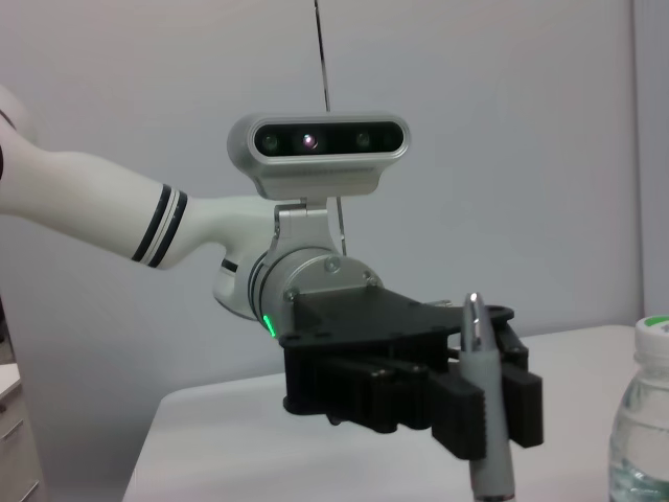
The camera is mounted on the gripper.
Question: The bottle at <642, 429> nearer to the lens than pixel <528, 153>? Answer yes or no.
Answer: Yes.

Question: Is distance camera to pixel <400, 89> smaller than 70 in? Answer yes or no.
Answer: Yes.

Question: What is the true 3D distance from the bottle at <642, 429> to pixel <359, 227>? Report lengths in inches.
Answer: 19.6 in.

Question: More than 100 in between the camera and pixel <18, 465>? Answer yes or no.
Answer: No.

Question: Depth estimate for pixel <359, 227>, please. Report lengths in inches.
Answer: 31.0 in.

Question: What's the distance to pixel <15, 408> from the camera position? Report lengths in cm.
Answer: 157.4 cm.

